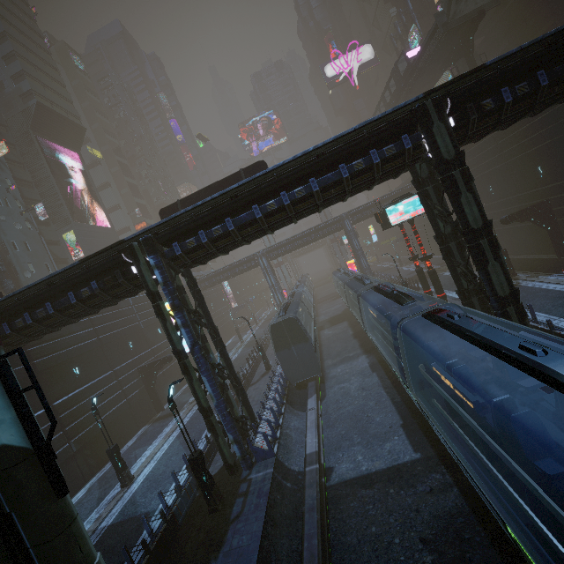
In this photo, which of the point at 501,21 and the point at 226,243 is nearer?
the point at 226,243

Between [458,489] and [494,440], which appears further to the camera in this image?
[458,489]

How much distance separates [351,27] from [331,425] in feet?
333

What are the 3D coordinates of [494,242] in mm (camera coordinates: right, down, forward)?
(8655, -1595, 11469)

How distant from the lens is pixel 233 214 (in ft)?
41.4

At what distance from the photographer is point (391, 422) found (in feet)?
46.7

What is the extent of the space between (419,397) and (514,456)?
2.93 m

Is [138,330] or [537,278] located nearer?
[537,278]

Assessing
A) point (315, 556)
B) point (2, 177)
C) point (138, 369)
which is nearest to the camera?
point (315, 556)

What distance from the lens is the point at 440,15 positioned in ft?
87.7

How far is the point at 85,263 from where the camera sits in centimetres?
1330

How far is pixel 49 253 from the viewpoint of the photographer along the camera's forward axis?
38750 millimetres

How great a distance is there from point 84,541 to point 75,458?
17.2 metres

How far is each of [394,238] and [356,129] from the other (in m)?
58.1

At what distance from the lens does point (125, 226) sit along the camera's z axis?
2810 inches

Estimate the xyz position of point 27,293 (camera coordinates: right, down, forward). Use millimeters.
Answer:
(-12812, 600, 14211)

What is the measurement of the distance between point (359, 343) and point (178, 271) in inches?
735

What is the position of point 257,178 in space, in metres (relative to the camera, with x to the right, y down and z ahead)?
(-1.02, -4.34, 11.83)

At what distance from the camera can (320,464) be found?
13.1m

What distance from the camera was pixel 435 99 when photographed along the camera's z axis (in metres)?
11.2

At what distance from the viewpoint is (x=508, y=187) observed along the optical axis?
26.6 meters

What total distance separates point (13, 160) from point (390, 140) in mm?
53874

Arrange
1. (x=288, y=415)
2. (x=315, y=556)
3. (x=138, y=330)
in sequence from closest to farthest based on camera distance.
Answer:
1. (x=315, y=556)
2. (x=288, y=415)
3. (x=138, y=330)
